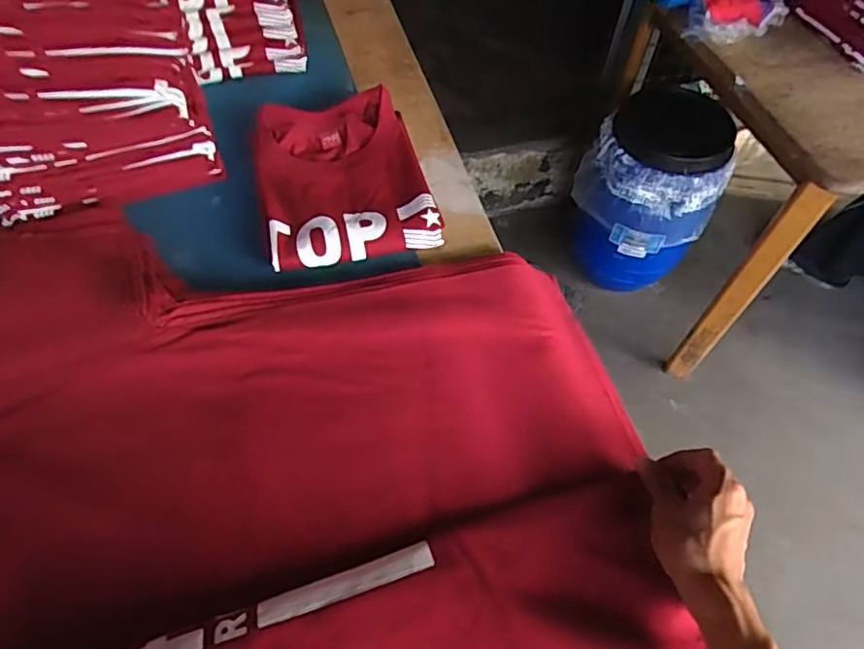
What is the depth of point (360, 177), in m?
0.650
